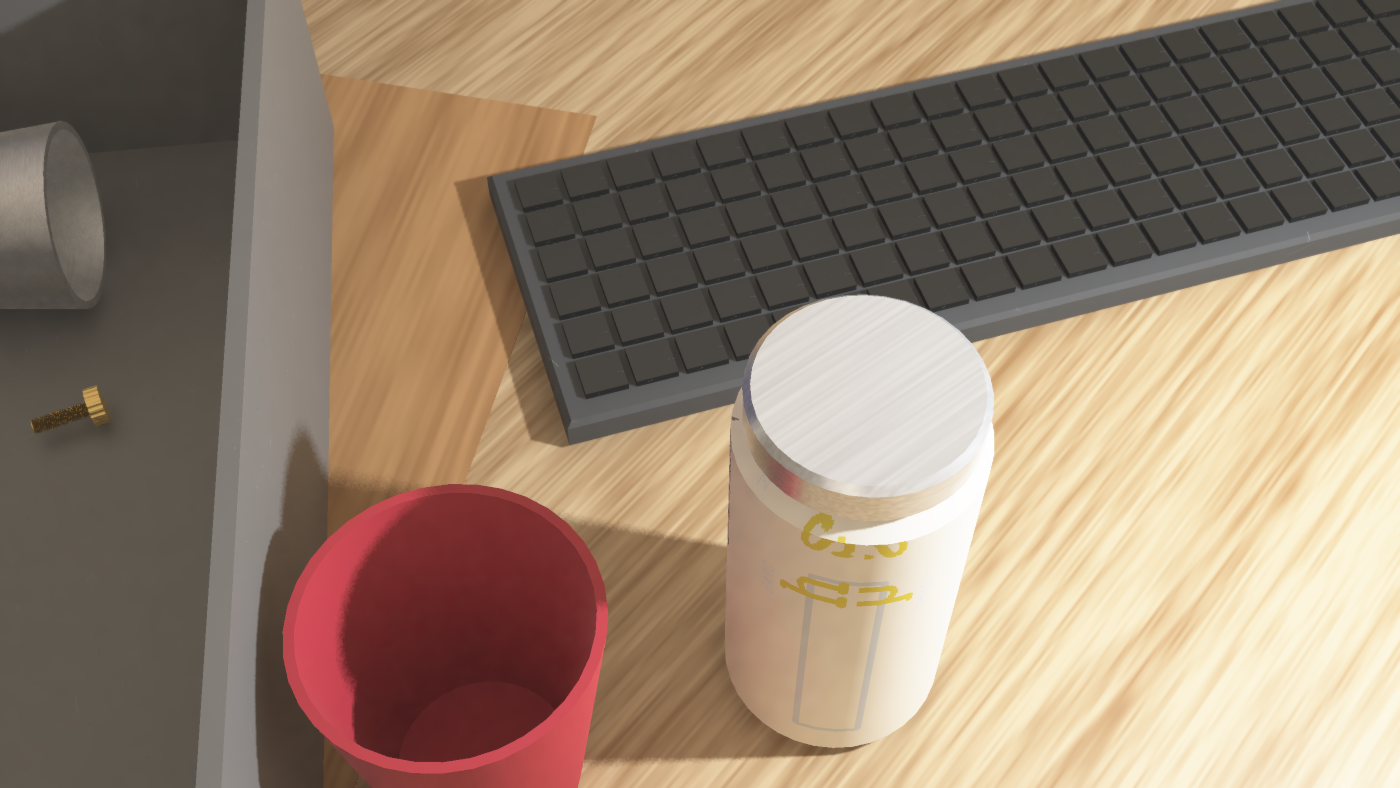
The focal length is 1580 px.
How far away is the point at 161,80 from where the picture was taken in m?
0.631

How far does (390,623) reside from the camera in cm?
47.3

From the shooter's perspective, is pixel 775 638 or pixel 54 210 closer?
pixel 775 638

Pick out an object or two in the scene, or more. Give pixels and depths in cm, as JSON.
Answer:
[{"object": "keyboard", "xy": [959, 200], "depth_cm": 62.2}, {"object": "cup", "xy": [451, 641], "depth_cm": 49.5}]

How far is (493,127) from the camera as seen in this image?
67.0 centimetres

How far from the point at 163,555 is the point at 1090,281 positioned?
0.352 m

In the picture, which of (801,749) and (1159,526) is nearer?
(801,749)

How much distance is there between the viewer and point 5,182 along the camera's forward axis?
55.6 centimetres

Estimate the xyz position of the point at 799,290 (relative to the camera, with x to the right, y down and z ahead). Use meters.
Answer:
(0.037, -0.039, 0.595)

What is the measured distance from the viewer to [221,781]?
372 mm

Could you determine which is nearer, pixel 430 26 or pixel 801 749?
pixel 801 749

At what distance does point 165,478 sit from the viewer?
562 millimetres

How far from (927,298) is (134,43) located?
1.058 feet

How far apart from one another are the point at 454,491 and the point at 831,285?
203mm

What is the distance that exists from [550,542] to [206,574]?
157 mm

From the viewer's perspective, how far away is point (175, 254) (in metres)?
0.624

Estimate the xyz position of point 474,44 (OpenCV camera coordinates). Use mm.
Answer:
(-100, -155, 701)

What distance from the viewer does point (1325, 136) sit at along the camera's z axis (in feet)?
2.120
